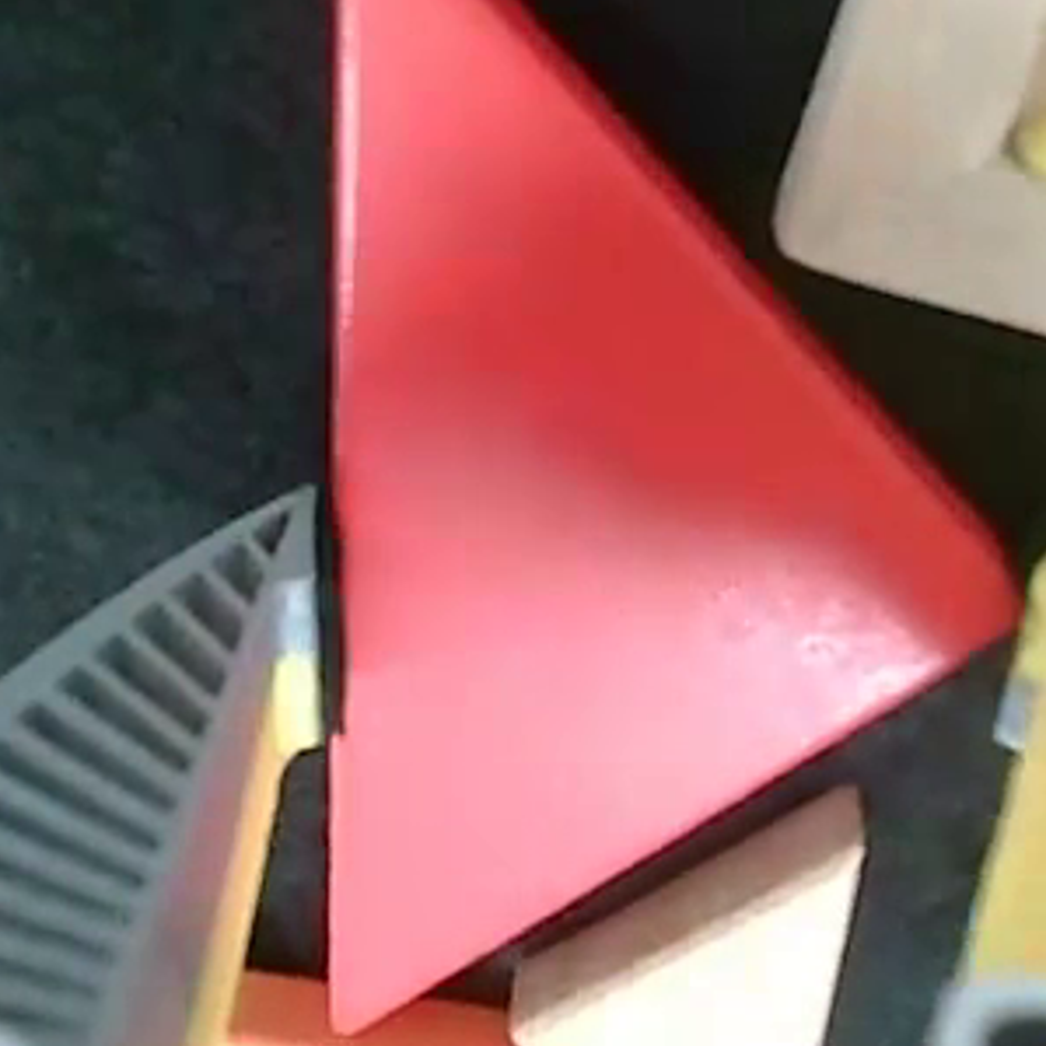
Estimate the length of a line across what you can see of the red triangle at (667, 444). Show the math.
Actual span ≈ 3.9 cm
Edges: (329, 442), (910, 446)
Span in the image = sqrt((910 - 329)^2 + (446 - 442)^2) = 581 px
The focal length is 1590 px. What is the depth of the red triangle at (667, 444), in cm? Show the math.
Distance = focal length * actual span / span in the image = 1590 * 3.9 / 581 = 10.7 cm
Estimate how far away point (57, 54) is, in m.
0.106
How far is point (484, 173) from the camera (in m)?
0.102
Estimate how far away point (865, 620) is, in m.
0.109
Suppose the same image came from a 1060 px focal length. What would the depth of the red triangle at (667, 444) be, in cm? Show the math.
Distance = focal length * actual span / span in the image = 1060 * 3.9 / 581 = 7.1 cm
